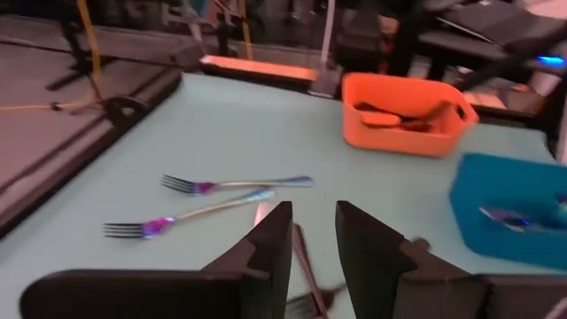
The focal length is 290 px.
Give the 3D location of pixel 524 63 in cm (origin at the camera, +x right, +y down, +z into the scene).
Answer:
(39.1, -16.3, 46.6)

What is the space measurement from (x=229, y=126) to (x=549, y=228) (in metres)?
0.49

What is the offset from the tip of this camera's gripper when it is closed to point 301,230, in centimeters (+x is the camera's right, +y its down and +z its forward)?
(0.9, 6.5, 24.4)

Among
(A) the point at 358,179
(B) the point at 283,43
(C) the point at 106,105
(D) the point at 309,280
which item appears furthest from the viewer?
(B) the point at 283,43

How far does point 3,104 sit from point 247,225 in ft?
8.99

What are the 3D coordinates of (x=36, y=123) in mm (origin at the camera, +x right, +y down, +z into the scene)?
(-1708, -265, 1943)

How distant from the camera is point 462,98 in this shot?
1.585 ft

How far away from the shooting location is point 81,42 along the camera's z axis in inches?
100.37

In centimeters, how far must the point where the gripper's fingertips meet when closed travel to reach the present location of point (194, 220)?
28.3

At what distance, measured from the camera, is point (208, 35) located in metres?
2.86

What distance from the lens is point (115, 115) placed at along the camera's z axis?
20.72 inches

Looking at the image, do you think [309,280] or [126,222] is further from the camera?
[126,222]

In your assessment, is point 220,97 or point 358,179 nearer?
point 358,179

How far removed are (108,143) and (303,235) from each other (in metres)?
0.34

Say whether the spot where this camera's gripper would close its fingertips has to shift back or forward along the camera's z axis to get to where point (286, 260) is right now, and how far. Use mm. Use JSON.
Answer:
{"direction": "back", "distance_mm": 31}

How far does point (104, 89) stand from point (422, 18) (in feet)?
7.92

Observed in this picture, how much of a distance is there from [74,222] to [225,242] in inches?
7.38

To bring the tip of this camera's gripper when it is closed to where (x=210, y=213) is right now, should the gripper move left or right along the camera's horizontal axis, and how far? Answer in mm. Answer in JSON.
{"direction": "left", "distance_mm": 107}

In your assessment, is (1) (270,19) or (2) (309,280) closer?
(2) (309,280)

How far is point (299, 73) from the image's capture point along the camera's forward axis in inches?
26.98

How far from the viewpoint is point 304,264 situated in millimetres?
317

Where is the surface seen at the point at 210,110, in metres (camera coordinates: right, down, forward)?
(-0.147, -0.101, 0.557)

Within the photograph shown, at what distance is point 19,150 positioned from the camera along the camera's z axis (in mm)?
1720

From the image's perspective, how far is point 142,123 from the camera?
1.672 ft

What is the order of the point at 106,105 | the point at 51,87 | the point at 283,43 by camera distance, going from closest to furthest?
the point at 106,105
the point at 51,87
the point at 283,43

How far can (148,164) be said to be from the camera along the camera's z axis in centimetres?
43.2

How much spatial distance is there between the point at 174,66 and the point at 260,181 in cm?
270.5
